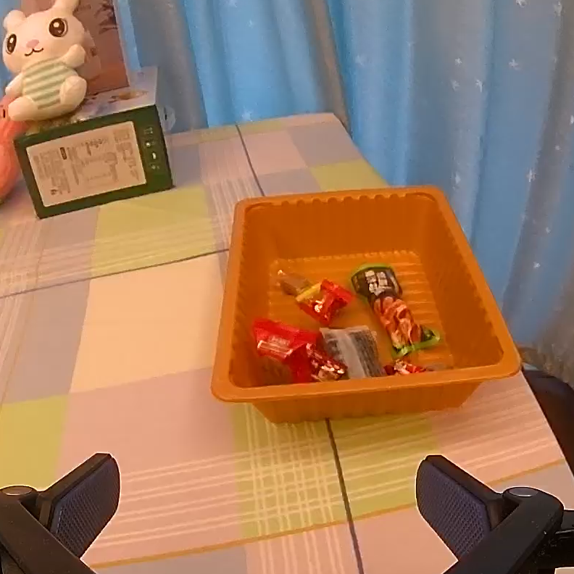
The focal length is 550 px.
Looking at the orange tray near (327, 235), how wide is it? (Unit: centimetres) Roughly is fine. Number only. 21
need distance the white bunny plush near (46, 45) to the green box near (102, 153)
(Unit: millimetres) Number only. 175
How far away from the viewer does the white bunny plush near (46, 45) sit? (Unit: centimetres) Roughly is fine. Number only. 61
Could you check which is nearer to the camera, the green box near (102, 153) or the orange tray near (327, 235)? orange tray
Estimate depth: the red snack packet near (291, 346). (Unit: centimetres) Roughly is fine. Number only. 39
